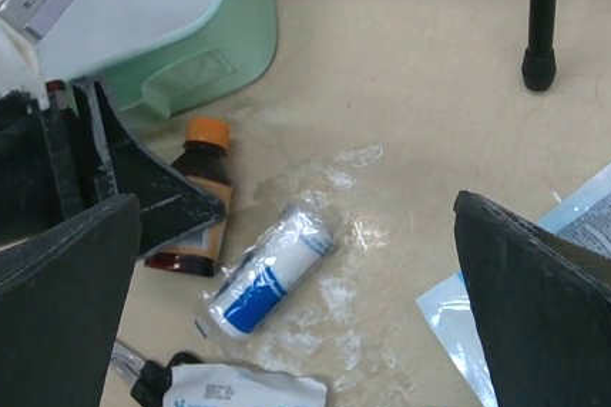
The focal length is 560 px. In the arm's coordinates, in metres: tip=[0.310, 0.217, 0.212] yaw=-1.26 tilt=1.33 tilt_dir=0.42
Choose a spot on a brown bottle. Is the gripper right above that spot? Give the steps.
Brown bottle: pixel (194, 255)
Going straight down, the gripper lands at: (428, 303)
Offset right in the image ≈ -0.136 m
Offset up in the image ≈ 0.033 m
Image right, in the arm's axes = (cos(yaw), sin(yaw)) = (cos(-1.26), sin(-1.26)) = (0.306, -0.952)
Image up, in the arm's axes = (-sin(yaw), cos(yaw)) = (0.952, 0.306)
Move = offset right × image right + offset up × image up = -0.136 × (0.306, -0.952) + 0.033 × (0.952, 0.306) = (-0.010, 0.140) m
New position = tip + move = (0.310, 0.217) + (-0.010, 0.140) = (0.300, 0.357) m
Distance to move = √((-0.010)² + 0.140²) = 0.140 m
Lined up (within 0.02 m)? 0.140 ≥ 0.02, so no
